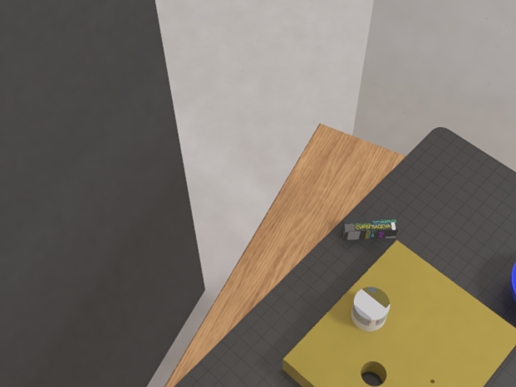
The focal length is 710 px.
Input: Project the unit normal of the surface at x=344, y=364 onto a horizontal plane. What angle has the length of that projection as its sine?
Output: approx. 0°
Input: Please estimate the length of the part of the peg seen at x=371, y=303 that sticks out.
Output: approx. 3.4 cm
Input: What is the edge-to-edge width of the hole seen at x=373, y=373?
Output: approx. 2.9 cm
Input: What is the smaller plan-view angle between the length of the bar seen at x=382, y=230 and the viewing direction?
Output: approx. 89°
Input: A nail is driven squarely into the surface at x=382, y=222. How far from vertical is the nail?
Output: approx. 0°
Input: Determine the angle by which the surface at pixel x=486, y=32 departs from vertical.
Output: approx. 0°
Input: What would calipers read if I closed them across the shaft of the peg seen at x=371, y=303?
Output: approx. 4.1 cm
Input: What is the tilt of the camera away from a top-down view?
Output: approx. 33°
